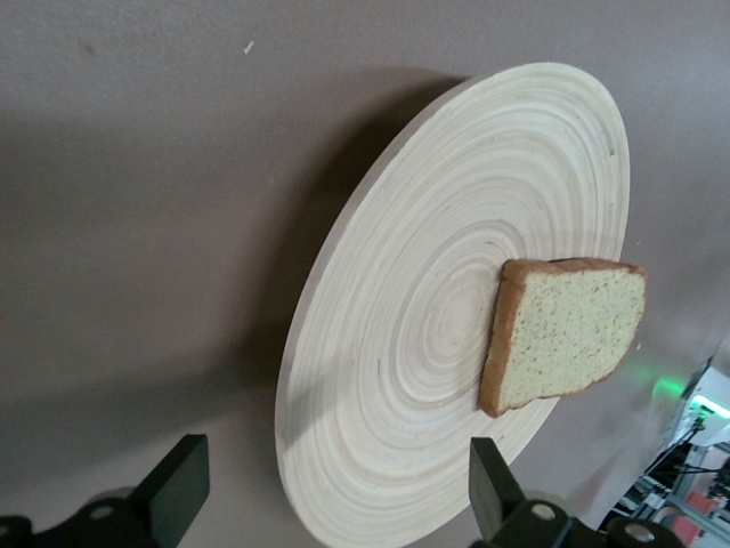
How far off is the point at (572,51) from whoever took this picture (inches)? -> 11.2
Please determine how far apart the point at (413,25) and the point at (293,393) are. Give it in inches. -> 6.7
Tell me how far into the scene the point at (140,332) sits, measured from the camera. Give it in inches. -> 6.6
Work out how far the point at (293,393) is from the camera's viewpoint. Give it in inches. -> 6.8
Guess how far the point at (488,19) is from the lens. Give it in inches. -> 9.0
What depth does the camera see the point at (502,95) at (inches)? -> 7.7
How far from the camera would you say the point at (413,25) is (inches)? -> 7.9
